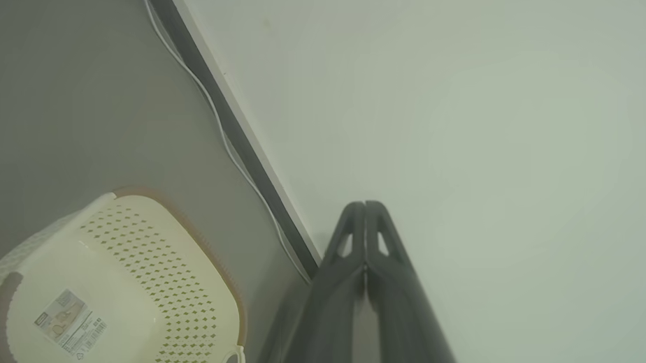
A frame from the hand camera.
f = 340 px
The spot at (x=616, y=216) has a depth from the camera of 70.4 centimeters.
Of the spot at (x=132, y=237) and the spot at (x=327, y=193), the one with the larger depth is the spot at (x=327, y=193).
Between the spot at (x=234, y=69) and the spot at (x=465, y=294), the nearer to the camera turns out to be the spot at (x=234, y=69).
The 3D distance between the spot at (x=561, y=19) and the spot at (x=327, y=193) comes to 62.9 centimeters.
